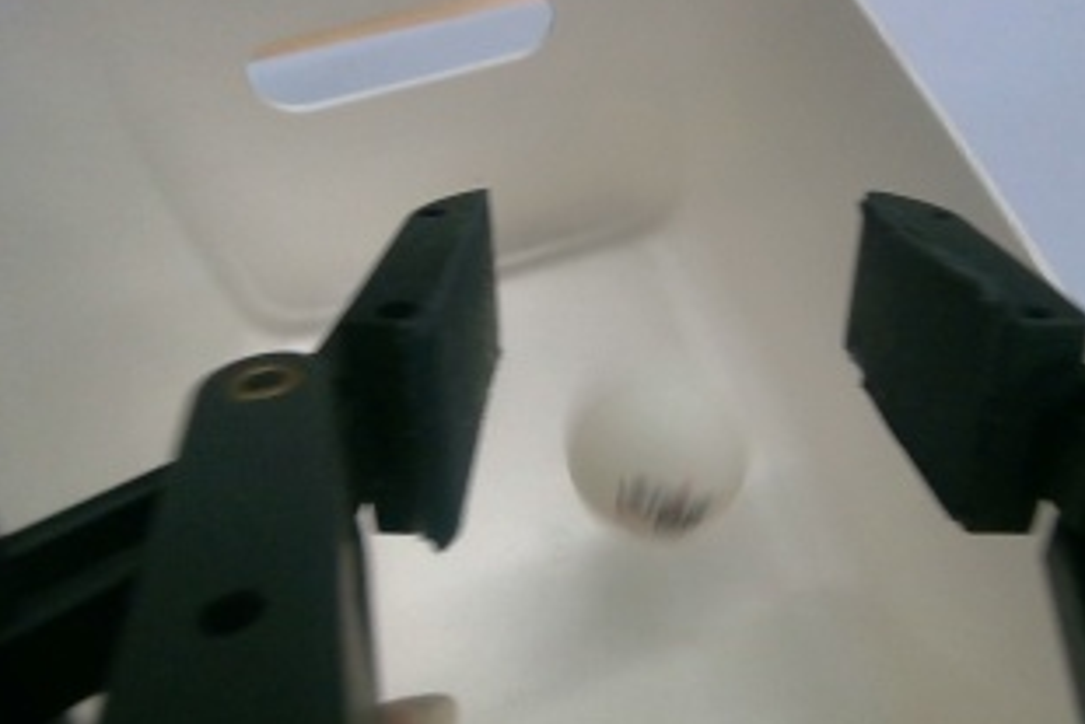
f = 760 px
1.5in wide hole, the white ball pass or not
nope
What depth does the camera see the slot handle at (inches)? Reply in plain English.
The distance from the camera to the slot handle is 13in.
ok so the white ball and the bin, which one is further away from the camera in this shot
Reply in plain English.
Of the white ball and the bin, the one with the larger depth is the white ball.
